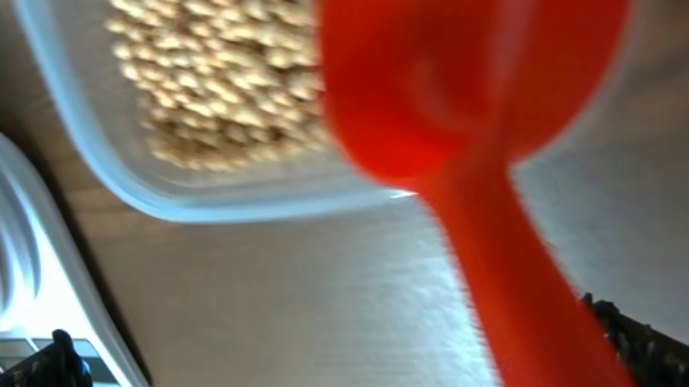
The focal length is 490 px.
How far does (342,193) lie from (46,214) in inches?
8.87

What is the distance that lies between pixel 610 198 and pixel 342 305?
123mm

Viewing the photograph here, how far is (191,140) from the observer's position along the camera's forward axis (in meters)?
0.166

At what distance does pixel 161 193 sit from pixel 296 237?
0.085m

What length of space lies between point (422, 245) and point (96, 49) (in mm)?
142

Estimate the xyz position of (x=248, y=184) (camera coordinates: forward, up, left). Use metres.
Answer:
(0.150, 0.003, 0.030)

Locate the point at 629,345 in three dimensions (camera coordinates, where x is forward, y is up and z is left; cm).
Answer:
(8.0, -2.4, -4.5)

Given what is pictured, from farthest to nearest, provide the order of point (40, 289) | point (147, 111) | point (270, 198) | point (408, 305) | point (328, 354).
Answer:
point (40, 289) > point (328, 354) > point (408, 305) > point (147, 111) > point (270, 198)

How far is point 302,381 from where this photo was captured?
265 millimetres

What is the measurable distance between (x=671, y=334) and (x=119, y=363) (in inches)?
11.34

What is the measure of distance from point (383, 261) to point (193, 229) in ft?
0.340

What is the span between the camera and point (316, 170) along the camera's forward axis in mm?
143

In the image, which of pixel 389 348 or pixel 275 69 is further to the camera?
pixel 389 348

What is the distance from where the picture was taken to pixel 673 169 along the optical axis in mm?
161

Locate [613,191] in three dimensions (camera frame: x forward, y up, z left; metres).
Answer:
(0.170, 0.001, -0.090)

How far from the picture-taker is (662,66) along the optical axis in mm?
152

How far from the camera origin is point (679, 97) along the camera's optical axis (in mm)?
153

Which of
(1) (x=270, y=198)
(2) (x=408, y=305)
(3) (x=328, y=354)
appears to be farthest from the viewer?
(3) (x=328, y=354)

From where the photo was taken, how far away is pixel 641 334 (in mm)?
79

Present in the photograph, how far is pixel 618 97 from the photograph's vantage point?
0.523ft

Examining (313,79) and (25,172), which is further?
(25,172)

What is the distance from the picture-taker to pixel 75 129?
155 millimetres

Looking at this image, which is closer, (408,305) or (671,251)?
(671,251)
